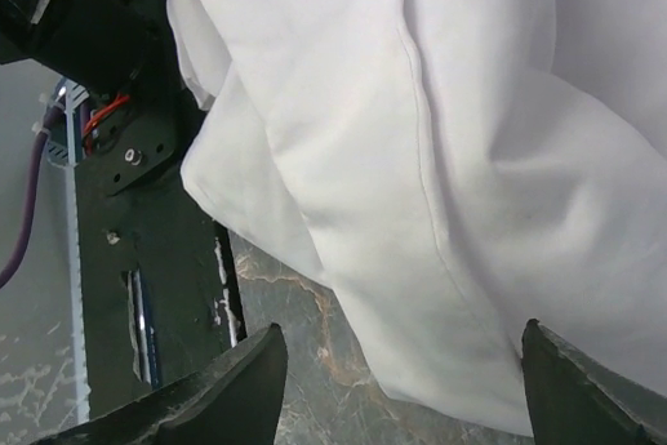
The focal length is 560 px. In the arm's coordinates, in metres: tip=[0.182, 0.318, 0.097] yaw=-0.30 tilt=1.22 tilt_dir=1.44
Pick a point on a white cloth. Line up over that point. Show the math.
White cloth: pixel (413, 155)
Where the gripper would land: (434, 348)
Offset right in the image ≈ 0.010 m (measured in the arm's xy plane; from this camera angle, the point appears left of the landing spot)
Offset up in the image ≈ 0.046 m
Image right, in the arm's axes = (cos(yaw), sin(yaw)) = (cos(-0.30), sin(-0.30)) = (0.955, -0.296)
Image up, in the arm's axes = (-sin(yaw), cos(yaw)) = (0.296, 0.955)
Move = offset right * image right + offset up * image up = 0.010 * (0.955, -0.296) + 0.046 * (0.296, 0.955) = (0.023, 0.041) m
Target = tip + move = (0.182, 0.318) + (0.023, 0.041) = (0.205, 0.359) m
Distance to move = sqrt(0.023^2 + 0.041^2) = 0.047 m
Lined up already (within 0.02 m)? 0.047 >= 0.02, so no
